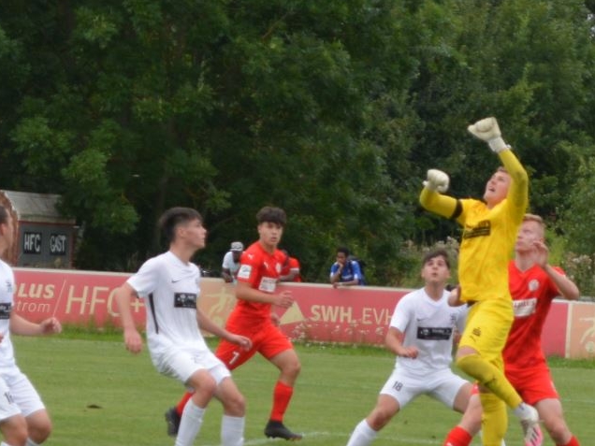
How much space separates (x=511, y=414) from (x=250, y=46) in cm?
1987

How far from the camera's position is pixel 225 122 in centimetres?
3913

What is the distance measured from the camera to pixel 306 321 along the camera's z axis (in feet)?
89.9

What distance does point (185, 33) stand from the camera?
3711cm

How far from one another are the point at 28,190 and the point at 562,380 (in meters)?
22.3

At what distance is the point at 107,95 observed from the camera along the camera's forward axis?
120 feet

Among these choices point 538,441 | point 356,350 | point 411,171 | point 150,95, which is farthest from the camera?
point 411,171

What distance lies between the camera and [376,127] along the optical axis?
172ft

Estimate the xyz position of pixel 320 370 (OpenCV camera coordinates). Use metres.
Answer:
(0.31, 2.00, 22.71)

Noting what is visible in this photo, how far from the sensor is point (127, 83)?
1434 inches

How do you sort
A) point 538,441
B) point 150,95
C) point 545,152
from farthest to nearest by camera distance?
point 545,152, point 150,95, point 538,441

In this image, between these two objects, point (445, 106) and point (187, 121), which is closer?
point (187, 121)

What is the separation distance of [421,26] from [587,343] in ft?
47.8

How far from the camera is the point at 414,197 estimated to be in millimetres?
53746

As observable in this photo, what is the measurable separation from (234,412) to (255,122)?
1137 inches

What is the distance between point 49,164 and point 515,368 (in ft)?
88.7

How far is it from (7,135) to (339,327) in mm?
14636

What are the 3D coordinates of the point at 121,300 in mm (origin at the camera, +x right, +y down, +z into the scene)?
(-1146, 506, 10812)

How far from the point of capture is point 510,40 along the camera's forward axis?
239 feet

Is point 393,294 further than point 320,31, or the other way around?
point 320,31

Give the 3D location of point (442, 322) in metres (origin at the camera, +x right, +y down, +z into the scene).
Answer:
(1.01, 0.69, 11.80)

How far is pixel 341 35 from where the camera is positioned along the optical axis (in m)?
38.3

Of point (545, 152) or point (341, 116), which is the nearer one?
point (341, 116)
